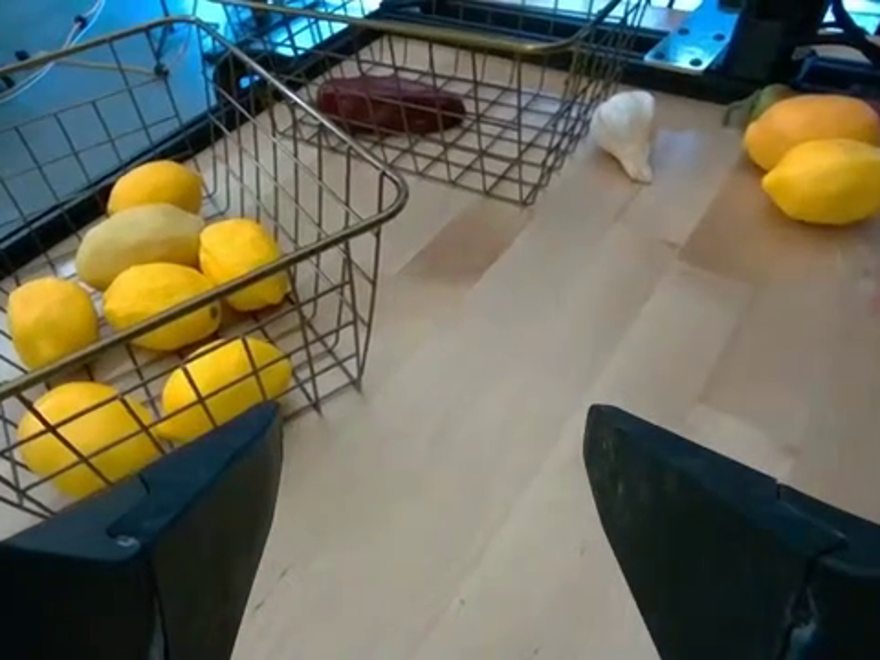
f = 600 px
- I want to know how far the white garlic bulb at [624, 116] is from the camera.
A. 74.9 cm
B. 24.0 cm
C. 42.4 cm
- C. 42.4 cm
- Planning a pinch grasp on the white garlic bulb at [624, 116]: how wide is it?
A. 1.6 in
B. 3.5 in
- A. 1.6 in
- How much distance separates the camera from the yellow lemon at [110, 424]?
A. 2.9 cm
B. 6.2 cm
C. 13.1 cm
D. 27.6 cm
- D. 27.6 cm
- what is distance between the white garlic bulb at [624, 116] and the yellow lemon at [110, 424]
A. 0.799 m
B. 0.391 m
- B. 0.391 m
